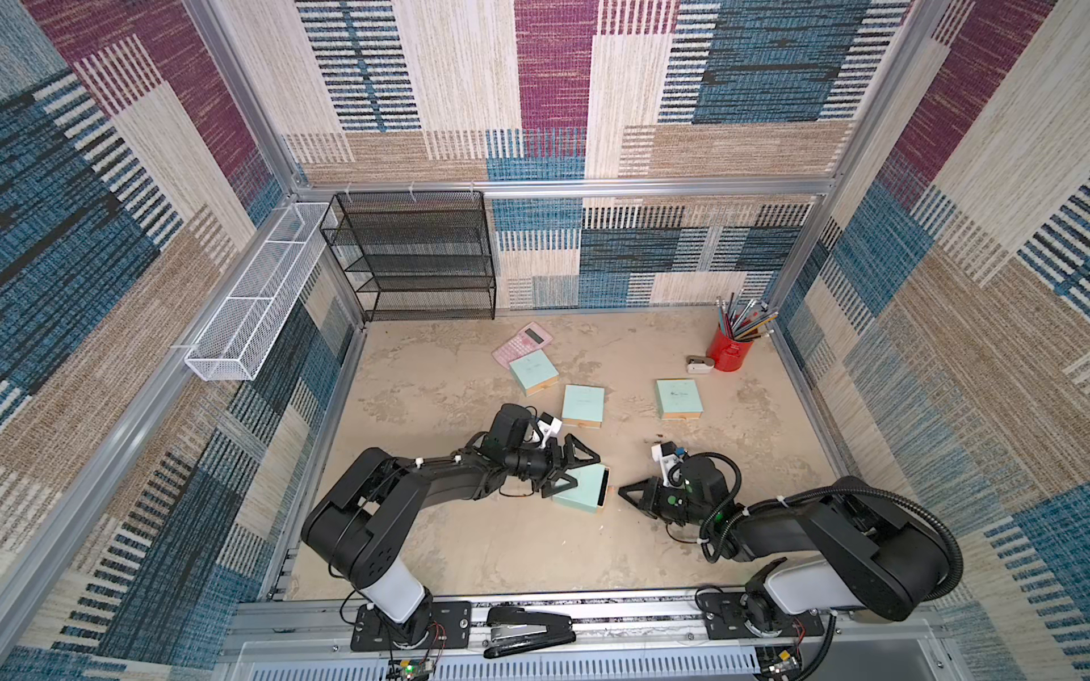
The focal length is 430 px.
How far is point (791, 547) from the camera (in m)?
0.57
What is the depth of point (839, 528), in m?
0.47
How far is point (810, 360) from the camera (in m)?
1.10
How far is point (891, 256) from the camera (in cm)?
82.8
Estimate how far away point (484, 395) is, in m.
1.05
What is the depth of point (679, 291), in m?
1.24
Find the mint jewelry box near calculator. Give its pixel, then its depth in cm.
(533, 373), 105.9 cm
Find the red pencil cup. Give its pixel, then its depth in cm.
(727, 354), 103.9 cm
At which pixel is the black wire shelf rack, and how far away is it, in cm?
(396, 251), 110.7 cm
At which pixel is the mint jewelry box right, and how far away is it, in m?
(677, 399), 1.007 m
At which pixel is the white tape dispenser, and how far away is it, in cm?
(695, 365), 109.1 cm
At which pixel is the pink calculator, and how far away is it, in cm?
(531, 337), 114.6 cm
